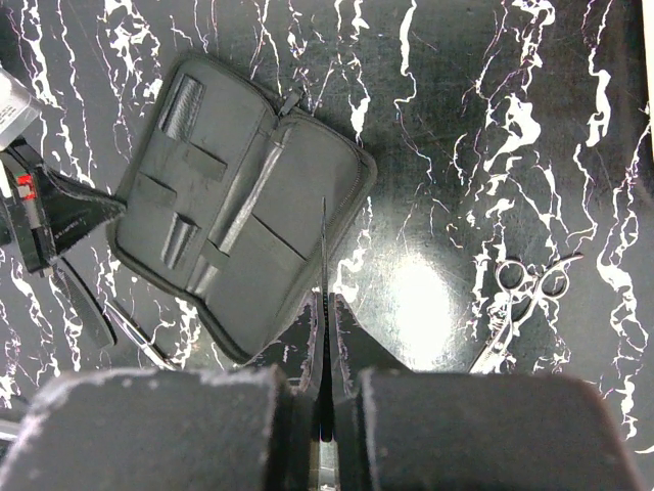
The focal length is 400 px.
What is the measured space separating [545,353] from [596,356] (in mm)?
39

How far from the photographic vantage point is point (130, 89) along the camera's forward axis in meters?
0.374

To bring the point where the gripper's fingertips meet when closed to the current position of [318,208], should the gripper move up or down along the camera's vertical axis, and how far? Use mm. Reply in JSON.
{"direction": "up", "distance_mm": 54}

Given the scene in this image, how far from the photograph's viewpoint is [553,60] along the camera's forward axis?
0.947ft

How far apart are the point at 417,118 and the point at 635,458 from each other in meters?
0.347

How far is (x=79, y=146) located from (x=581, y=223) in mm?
469

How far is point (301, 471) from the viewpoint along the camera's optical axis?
6.2 cm

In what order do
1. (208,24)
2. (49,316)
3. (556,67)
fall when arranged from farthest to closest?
(49,316)
(208,24)
(556,67)

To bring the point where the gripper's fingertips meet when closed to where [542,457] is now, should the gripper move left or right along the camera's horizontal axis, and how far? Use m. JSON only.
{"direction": "right", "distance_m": 0.017}

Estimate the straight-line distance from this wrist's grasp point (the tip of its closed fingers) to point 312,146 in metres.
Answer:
0.213

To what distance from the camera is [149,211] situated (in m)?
0.399

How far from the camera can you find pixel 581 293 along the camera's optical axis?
32.2 centimetres

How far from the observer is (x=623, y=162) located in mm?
293

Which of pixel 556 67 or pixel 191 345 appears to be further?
pixel 191 345

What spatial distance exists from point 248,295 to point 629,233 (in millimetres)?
324

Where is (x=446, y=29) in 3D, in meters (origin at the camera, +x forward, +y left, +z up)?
(0.300, -0.087, 0.167)

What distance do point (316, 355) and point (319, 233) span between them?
0.840 ft

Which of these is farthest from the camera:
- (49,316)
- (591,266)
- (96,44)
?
(49,316)

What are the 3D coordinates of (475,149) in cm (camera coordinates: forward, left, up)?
(31.6, -11.5, 7.9)

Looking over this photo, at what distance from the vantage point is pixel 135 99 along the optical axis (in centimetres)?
37.5

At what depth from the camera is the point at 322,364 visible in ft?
0.280

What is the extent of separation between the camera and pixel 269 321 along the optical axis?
1.258ft

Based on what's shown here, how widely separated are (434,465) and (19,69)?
526 millimetres

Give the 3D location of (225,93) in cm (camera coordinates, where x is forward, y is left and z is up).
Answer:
(35.3, 9.4, 13.8)

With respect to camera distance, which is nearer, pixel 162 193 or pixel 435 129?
pixel 435 129

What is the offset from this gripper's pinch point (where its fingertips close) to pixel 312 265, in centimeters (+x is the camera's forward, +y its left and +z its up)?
(19.9, 1.5, 0.6)
